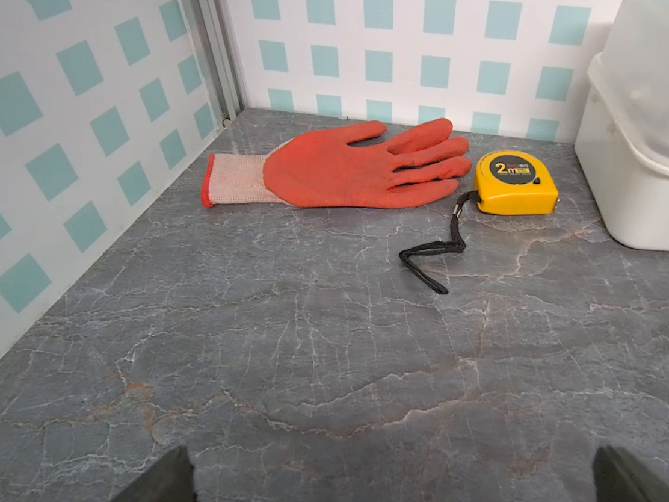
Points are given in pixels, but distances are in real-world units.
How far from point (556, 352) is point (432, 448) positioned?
9.2 centimetres

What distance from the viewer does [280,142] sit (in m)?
0.403

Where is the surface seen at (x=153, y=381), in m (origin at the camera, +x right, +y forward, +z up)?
(-0.097, 0.236, -0.066)

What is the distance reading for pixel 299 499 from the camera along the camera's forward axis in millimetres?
186

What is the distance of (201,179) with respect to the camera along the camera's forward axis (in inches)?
14.66

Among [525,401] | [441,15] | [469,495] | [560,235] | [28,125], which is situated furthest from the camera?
[441,15]

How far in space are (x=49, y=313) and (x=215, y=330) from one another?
0.351 ft

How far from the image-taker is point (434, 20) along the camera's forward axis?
38.3 cm

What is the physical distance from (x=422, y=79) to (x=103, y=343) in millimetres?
358

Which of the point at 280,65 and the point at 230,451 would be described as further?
the point at 280,65

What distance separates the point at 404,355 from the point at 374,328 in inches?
0.98

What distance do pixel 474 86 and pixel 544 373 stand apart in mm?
299

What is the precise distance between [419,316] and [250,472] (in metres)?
0.120

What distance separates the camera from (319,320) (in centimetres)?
25.2

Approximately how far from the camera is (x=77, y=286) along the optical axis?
0.292 metres

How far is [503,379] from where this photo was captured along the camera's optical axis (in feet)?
0.696

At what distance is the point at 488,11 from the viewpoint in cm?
36.1

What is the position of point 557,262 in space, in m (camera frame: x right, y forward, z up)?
(0.158, 0.266, -0.008)

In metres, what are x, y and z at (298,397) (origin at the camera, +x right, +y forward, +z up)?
(-0.017, 0.219, -0.073)

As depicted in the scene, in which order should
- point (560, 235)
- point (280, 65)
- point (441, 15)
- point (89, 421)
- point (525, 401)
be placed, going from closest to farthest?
point (525, 401), point (89, 421), point (560, 235), point (441, 15), point (280, 65)

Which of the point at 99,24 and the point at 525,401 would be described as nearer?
the point at 525,401

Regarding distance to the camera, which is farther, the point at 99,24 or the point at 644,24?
the point at 99,24

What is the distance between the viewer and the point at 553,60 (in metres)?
0.365
